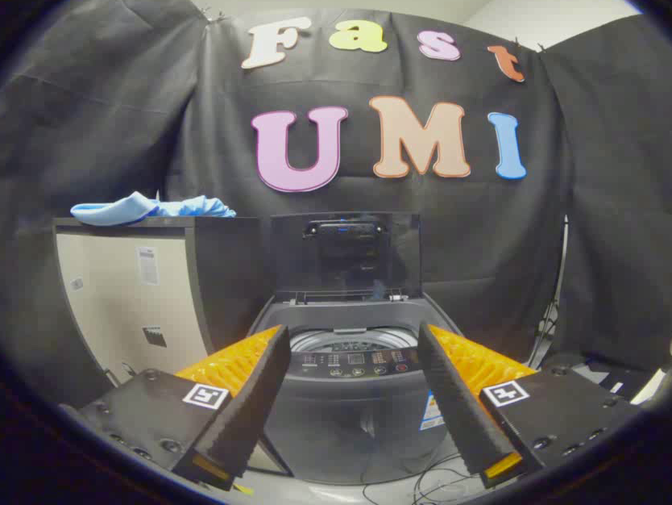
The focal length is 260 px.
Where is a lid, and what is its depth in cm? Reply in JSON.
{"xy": [344, 253], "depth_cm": 59.0}
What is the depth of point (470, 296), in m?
0.835
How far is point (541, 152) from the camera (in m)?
0.845
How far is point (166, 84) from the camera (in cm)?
57.0
